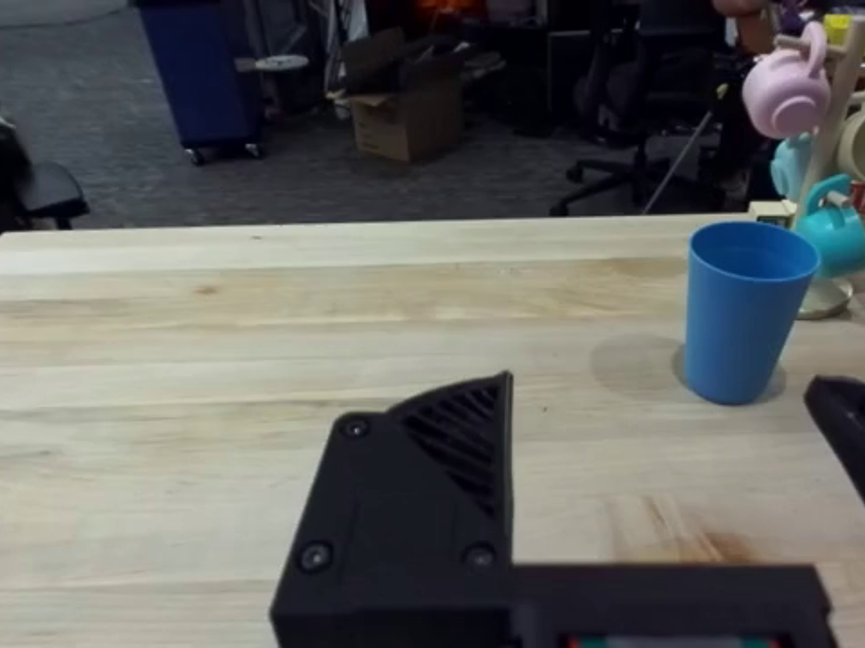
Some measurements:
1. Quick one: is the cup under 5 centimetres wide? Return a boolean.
False
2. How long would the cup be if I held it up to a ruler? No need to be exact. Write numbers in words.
Twelve centimetres.
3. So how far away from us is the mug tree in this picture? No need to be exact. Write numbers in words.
Forty-eight centimetres.
